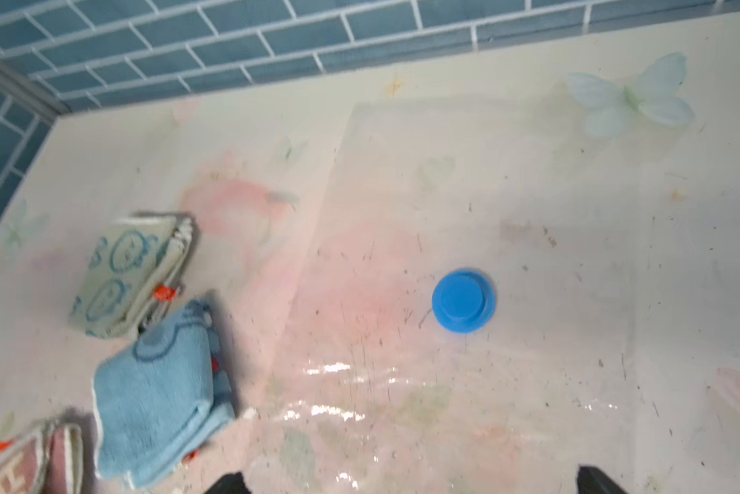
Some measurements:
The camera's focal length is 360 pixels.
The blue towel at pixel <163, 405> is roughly 0.139m across.
